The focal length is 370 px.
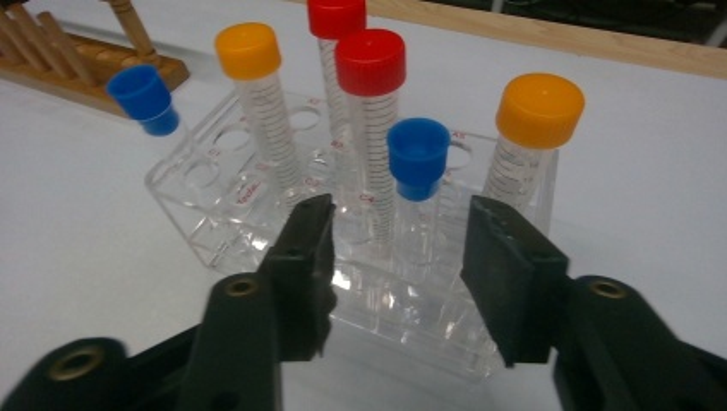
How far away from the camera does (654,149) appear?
252 millimetres

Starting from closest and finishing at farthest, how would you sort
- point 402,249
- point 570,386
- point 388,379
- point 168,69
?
1. point 570,386
2. point 402,249
3. point 388,379
4. point 168,69

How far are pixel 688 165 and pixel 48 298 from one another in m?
0.392

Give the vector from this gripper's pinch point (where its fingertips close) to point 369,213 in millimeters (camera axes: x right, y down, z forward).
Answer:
(-6, -3, 31)

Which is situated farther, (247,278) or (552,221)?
(552,221)

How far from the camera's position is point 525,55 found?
33.0 centimetres

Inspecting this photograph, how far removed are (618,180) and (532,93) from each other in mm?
181

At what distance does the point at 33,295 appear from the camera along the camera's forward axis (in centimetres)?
20.1

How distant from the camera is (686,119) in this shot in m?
0.269

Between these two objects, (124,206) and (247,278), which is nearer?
(247,278)

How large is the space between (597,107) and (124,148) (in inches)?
14.02

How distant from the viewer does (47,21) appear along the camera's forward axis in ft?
0.837

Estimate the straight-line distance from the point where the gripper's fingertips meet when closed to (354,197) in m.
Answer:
0.040

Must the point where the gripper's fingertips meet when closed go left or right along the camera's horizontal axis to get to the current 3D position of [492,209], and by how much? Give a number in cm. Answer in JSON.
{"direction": "right", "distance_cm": 2.5}

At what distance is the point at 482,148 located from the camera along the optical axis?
0.159m

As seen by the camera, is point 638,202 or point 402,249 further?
point 638,202

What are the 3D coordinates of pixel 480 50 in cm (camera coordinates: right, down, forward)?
(10.7, -14.1, 33.8)

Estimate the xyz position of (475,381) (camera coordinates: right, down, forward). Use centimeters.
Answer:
(5.1, 7.9, 16.7)

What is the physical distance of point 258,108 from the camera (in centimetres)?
13.9

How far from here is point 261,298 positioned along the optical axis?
0.067 m

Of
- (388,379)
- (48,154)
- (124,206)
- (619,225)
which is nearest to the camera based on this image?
(388,379)

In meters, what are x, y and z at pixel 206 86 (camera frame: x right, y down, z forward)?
(-0.134, -0.102, 0.320)

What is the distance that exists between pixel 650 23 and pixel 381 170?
1.978 m

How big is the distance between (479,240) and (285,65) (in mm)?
295

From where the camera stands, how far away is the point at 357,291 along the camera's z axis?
0.609 ft

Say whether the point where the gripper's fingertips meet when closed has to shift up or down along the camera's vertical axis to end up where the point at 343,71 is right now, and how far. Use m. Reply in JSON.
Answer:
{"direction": "up", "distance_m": 0.044}

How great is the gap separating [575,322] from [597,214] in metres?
0.188
